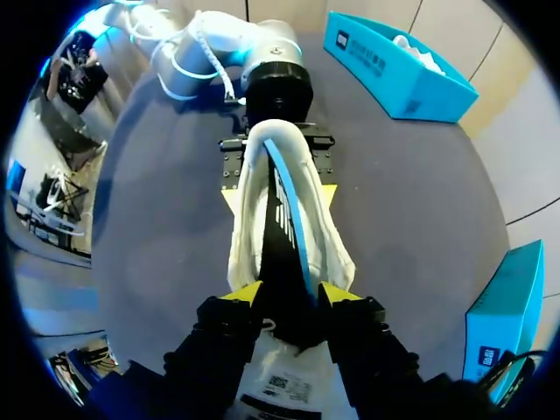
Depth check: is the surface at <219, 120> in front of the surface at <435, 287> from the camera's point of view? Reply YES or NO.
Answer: NO
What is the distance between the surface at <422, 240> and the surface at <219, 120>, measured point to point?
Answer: About 379 mm
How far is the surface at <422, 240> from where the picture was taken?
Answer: About 223 mm
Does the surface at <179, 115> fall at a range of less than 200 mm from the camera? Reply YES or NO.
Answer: NO
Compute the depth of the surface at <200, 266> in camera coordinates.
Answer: About 200 mm
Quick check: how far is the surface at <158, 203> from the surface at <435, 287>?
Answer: About 434 mm
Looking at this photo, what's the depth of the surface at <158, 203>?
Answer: About 220 mm
